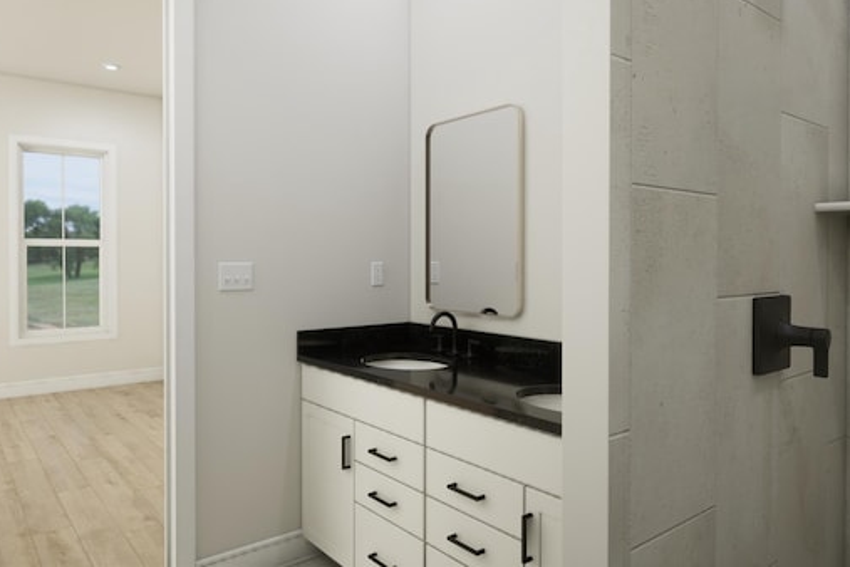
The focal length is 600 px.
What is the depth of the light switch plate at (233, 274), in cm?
234.0
